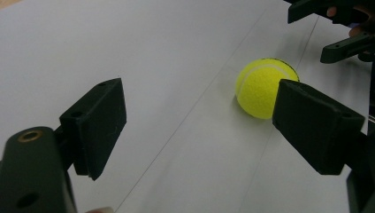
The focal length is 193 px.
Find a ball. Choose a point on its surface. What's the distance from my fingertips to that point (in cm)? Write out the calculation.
Where the fingertips would meet: at (195, 98), depth ≈ 10.8 cm
Ball: at (263, 88), depth ≈ 18.7 cm
Ahead = object depth − fingertip depth = 18.7 − 10.8 = 7.9 cm
Right of the fingertips ≈ 7.0 cm
Down from the fingertips ≈ -1.3 cm
Total distance = √(ahead² + right² + down²) = √(7.9² + 7.0² + (-1.3)²) = 10.6 cm
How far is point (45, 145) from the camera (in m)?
0.062
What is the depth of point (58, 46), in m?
0.245
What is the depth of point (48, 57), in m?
0.234
